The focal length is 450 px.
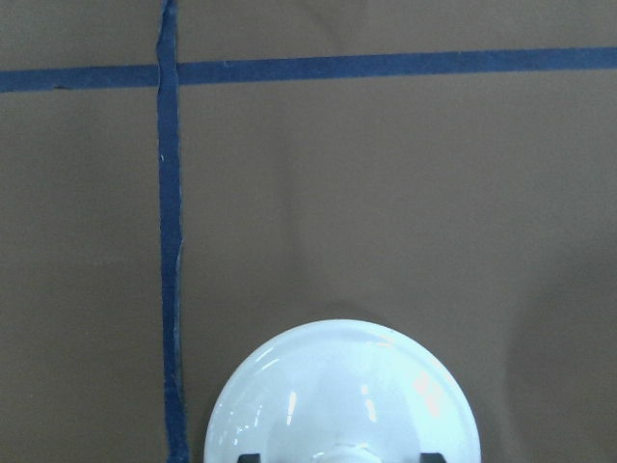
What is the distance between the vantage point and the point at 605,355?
0.188 metres

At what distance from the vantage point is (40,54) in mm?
194

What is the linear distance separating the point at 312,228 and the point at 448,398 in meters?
0.089

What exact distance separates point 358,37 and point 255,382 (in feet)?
0.497

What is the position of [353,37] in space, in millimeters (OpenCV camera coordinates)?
(19, -85, 193)

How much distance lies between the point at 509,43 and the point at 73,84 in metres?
0.189

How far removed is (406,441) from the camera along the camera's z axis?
7.06 inches

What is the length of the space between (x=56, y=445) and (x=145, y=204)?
0.108 meters

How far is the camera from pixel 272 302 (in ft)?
0.621

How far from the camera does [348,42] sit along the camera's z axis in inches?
7.59

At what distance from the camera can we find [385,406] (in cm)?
18.0

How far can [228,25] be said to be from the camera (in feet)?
0.635

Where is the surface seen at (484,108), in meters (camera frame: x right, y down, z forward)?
(0.075, -0.053, 0.191)

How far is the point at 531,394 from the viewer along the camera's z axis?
18.9 centimetres

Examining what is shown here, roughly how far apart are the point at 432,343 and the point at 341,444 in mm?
55

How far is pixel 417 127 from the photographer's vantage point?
0.191 metres

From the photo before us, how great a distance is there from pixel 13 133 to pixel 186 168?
0.077 metres

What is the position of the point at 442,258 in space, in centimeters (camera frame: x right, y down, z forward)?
(5.7, 1.0, 18.9)
